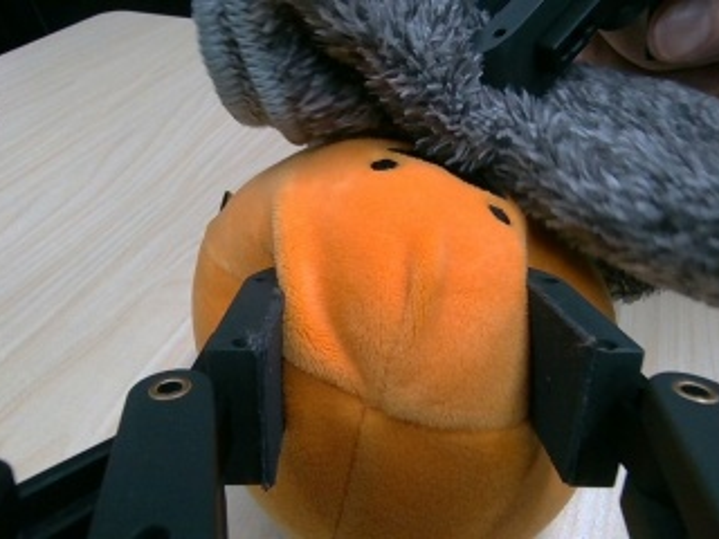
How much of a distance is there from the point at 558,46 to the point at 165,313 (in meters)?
0.190

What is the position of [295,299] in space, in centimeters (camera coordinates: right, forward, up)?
(-1.1, 8.5, -0.5)

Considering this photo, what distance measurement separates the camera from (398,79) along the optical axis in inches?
4.31

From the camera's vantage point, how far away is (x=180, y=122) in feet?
1.163

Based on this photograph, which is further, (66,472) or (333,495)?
(333,495)

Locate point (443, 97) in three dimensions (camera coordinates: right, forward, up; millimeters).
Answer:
(19, 111, 39)

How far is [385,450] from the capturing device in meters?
0.081

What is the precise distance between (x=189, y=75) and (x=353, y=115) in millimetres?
352

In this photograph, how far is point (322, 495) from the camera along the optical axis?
84 mm

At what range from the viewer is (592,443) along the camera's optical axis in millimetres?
73

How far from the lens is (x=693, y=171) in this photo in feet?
0.351

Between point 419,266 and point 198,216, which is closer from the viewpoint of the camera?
point 419,266

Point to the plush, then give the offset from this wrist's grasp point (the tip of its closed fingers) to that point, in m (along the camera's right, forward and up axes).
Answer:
(398, 270), offset (-0.002, -0.030, 0.007)

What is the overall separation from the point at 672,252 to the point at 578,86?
0.049m

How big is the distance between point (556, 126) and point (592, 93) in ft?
0.065

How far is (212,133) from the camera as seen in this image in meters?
0.341

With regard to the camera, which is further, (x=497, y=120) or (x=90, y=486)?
(x=497, y=120)

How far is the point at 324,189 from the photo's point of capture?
92 mm
